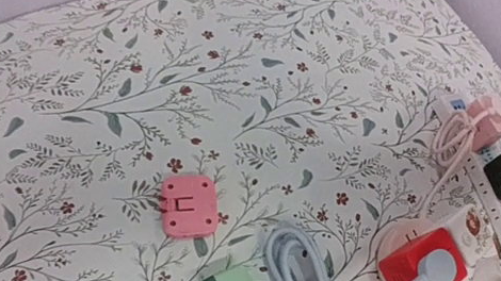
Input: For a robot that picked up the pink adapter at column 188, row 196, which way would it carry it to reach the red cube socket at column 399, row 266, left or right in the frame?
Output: Right
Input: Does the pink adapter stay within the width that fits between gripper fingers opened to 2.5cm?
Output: No
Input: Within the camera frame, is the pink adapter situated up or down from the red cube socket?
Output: Up
